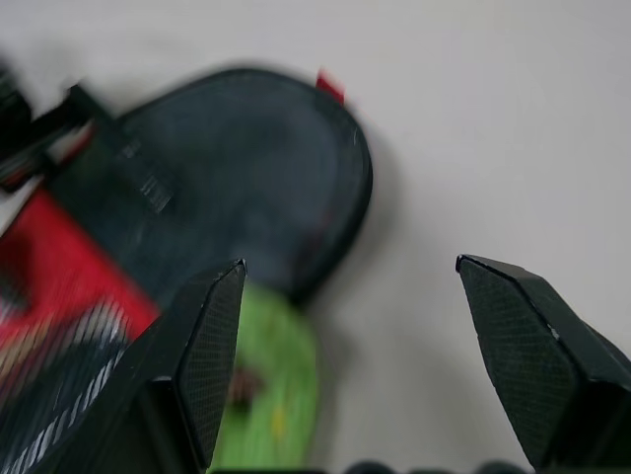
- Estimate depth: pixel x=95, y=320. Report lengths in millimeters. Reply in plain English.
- The camera is separated from pixel x=95, y=320 by 182 millimeters.
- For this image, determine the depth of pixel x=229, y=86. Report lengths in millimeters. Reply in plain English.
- Measured from the camera, pixel x=229, y=86 is 248 millimeters away.
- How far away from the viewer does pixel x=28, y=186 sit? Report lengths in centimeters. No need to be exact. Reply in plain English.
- The camera is separated from pixel x=28, y=186 by 22 centimeters.
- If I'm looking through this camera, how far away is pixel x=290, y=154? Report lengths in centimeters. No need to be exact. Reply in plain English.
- Looking through the camera, pixel x=290, y=154 is about 21 centimeters away.
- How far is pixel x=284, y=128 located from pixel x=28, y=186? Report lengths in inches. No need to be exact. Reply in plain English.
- The real-world distance between pixel x=284, y=128 and pixel x=28, y=186 is approximately 6 inches.
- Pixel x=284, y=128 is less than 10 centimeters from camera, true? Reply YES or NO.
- NO.
